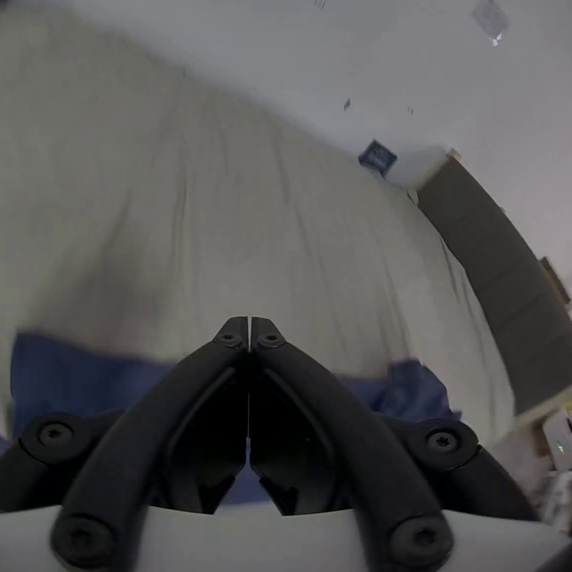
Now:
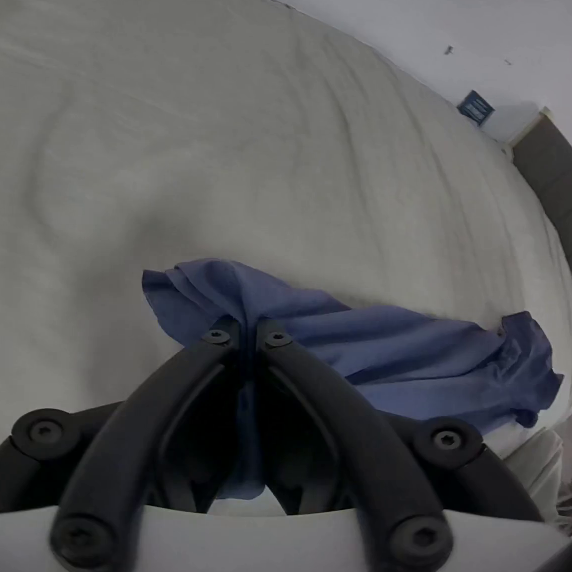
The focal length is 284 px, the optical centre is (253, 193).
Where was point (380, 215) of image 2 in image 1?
[200, 279]
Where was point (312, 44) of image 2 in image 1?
[188, 107]
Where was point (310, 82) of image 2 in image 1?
[163, 148]
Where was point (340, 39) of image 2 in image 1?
[228, 100]
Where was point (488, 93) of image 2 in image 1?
[391, 141]
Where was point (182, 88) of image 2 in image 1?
[29, 159]
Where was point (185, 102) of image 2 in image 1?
[27, 173]
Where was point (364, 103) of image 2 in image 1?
[222, 165]
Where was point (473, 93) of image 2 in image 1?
[374, 142]
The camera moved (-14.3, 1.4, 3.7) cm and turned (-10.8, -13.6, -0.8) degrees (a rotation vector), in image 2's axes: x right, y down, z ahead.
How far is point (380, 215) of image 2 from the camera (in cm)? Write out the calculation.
Match in image 1: (200, 279)
Lens distortion: too large to triangulate
Depth by eye ≈ 33.4 cm
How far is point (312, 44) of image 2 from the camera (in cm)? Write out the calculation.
Match in image 1: (188, 107)
Lens distortion: too large to triangulate
Depth by eye ≈ 61.9 cm
